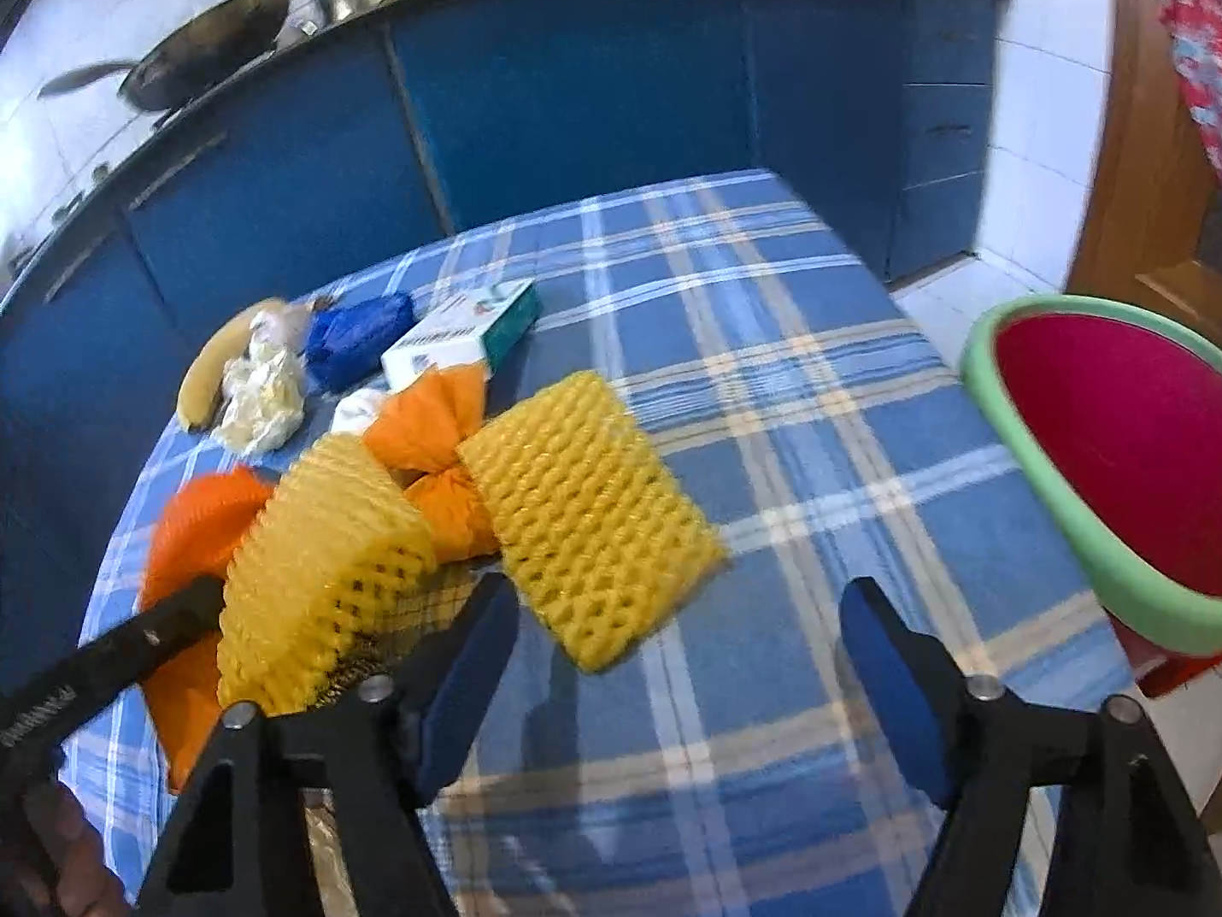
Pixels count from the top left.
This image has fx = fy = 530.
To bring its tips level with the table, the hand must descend 2.8 cm.
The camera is 14.8 cm above the table.
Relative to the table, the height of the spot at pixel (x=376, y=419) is 4.1 cm.
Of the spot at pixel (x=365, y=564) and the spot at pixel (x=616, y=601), the spot at pixel (x=365, y=564) is higher.
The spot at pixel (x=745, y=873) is 0.0 cm above the table.
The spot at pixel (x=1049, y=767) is 6.6 cm above the table.
